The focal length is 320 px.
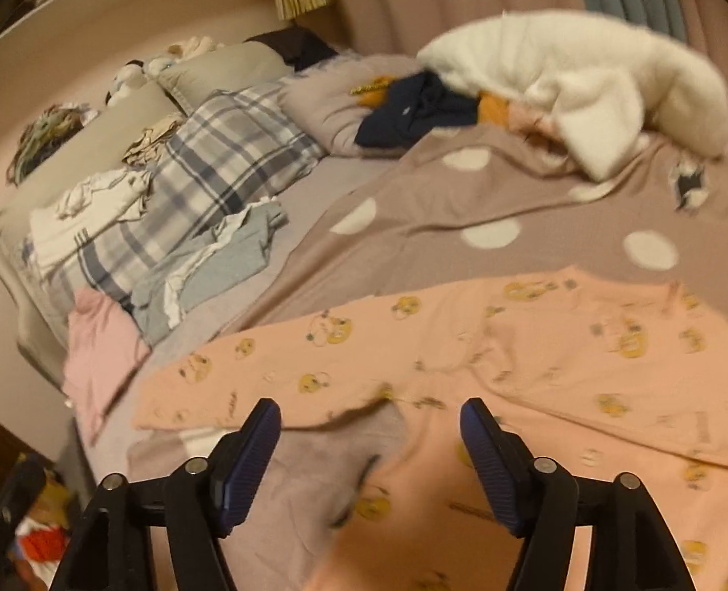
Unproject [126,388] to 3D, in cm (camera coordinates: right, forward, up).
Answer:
(-32.7, 32.9, -11.8)

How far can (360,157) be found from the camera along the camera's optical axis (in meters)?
0.611

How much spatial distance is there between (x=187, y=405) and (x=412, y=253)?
28.1 centimetres

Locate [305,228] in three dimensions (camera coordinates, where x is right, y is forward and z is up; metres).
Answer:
(-0.088, 0.463, 0.102)

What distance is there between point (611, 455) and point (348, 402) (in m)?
0.175

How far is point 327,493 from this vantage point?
0.579 feet

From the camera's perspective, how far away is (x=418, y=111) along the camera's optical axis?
47.5 cm

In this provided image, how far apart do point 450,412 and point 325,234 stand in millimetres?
250

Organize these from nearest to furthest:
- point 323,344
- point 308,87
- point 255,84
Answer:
1. point 323,344
2. point 308,87
3. point 255,84

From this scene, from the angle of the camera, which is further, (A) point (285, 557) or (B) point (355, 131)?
(B) point (355, 131)

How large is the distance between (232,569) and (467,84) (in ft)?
2.183

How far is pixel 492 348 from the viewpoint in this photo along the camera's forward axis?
0.667 ft

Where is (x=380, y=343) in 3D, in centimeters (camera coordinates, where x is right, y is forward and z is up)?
(1.3, 25.6, -3.9)

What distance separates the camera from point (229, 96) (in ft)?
2.026

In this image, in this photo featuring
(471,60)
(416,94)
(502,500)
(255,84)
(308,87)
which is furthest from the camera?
(255,84)

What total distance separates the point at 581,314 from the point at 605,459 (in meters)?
0.118

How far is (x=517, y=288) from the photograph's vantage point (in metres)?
0.251

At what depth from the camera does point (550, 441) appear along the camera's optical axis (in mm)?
149

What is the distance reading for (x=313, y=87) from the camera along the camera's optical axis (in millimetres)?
608

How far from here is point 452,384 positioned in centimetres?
18.9

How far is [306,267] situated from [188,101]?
0.830 m

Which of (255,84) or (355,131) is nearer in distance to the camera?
(355,131)

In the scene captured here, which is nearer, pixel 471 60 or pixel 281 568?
pixel 281 568
